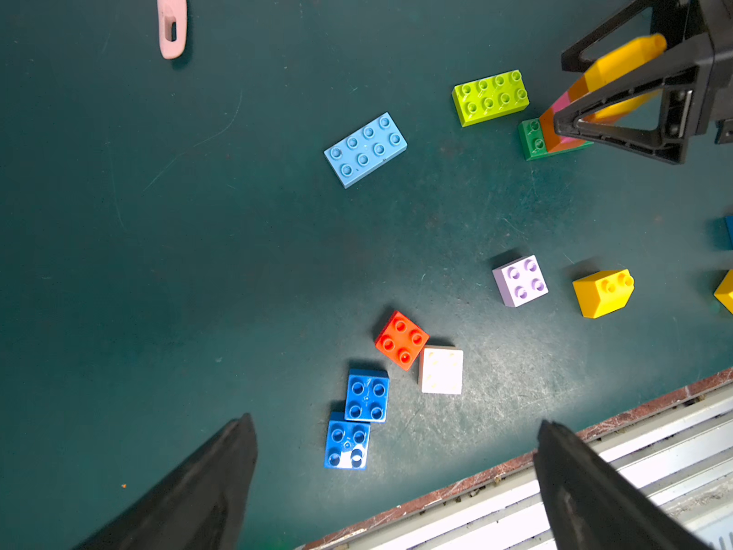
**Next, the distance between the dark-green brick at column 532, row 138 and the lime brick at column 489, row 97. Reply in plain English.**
That's roughly 4.9 centimeters.

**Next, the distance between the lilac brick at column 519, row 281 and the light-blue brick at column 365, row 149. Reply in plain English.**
That's roughly 16.1 centimeters.

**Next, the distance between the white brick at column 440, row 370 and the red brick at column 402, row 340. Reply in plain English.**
That's roughly 3.7 centimeters.

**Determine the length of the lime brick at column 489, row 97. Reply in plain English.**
Roughly 6.1 centimeters at its longest.

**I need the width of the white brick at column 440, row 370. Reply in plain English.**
My estimate is 3.4 centimeters.

